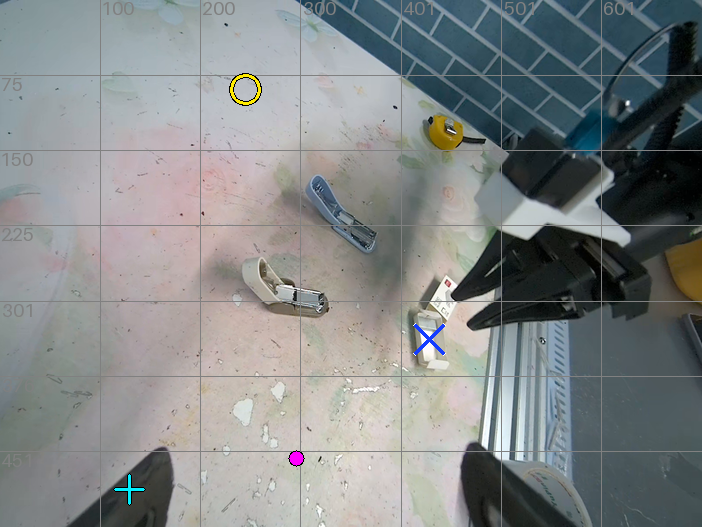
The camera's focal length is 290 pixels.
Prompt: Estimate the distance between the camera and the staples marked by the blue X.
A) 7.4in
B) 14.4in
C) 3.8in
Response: B)

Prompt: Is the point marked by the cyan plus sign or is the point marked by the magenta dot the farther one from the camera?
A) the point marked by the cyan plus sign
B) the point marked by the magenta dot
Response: B)

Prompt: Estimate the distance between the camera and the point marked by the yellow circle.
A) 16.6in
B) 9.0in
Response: A)

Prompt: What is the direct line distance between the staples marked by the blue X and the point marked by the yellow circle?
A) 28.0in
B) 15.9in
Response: B)

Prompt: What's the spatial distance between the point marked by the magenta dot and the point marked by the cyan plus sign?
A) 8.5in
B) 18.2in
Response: A)

